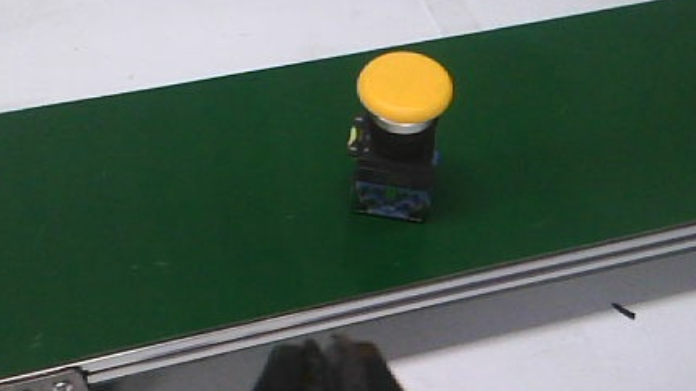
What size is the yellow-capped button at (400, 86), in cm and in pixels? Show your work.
Physical size ≈ 3.7 cm
Edges: (357, 81), (451, 93)
Apparent size = √((451 - 357)² + (93 - 81)²) = 95 px
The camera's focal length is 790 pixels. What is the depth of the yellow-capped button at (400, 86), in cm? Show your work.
Distance from the camera = focal length · physical size / apparent size = 790 · 3.7 / 95 = 30.8 cm
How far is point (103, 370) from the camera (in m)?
0.34
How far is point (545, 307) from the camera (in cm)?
42.6
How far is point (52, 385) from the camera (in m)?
0.33
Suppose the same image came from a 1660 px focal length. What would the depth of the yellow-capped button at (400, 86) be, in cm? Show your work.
Distance from the camera = focal length · physical size / apparent size = 1660 · 3.7 / 95 = 64.7 cm
